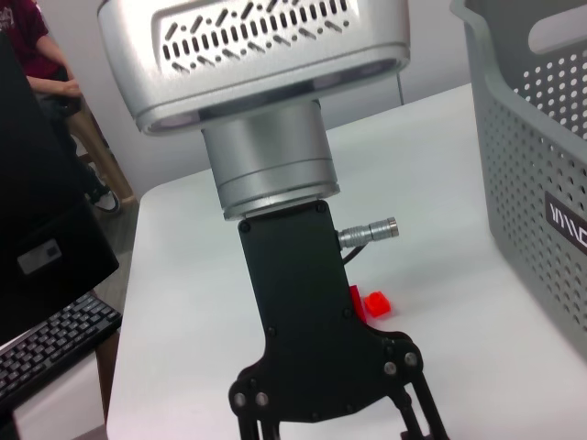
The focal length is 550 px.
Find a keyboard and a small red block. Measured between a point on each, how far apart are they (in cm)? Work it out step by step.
Keyboard: pixel (43, 353), depth ≈ 81.9 cm
Small red block: pixel (378, 304), depth ≈ 42.6 cm
Gap across the image ≈ 45.2 cm
Depth gap = 81.9 - 42.6 = 39.3 cm
Distance = √(gap across the image² + depth gap²) = √(45.2² + 39.3²) = 59.9 cm
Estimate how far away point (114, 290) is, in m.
1.938
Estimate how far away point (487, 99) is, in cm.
35.5
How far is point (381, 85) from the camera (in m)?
0.750
